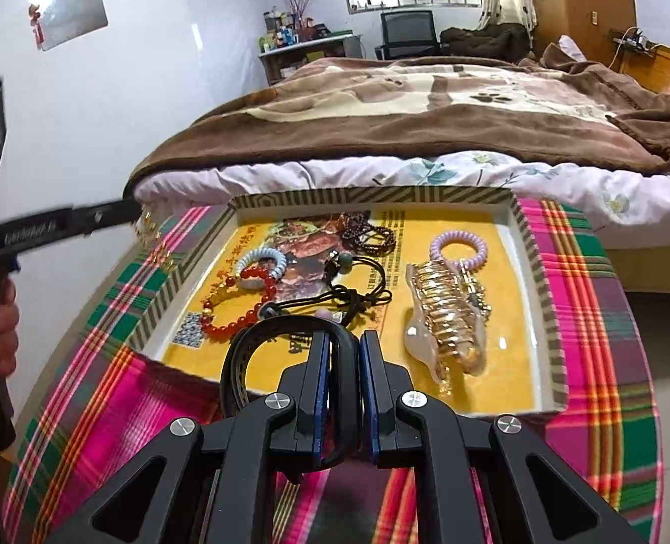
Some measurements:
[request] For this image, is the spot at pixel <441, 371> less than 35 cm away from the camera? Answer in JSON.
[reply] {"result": true}
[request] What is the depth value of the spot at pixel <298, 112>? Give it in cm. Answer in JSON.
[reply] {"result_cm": 80.5}
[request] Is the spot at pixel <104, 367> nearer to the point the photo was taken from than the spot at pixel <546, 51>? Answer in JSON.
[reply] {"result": true}
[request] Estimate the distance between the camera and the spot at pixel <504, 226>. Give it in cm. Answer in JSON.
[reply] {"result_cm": 28.1}
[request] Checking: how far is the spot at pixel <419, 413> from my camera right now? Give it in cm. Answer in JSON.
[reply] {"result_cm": 7.2}
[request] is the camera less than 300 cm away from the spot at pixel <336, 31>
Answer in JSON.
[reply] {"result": true}
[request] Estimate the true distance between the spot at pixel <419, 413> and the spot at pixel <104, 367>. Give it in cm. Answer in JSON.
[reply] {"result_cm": 32.7}
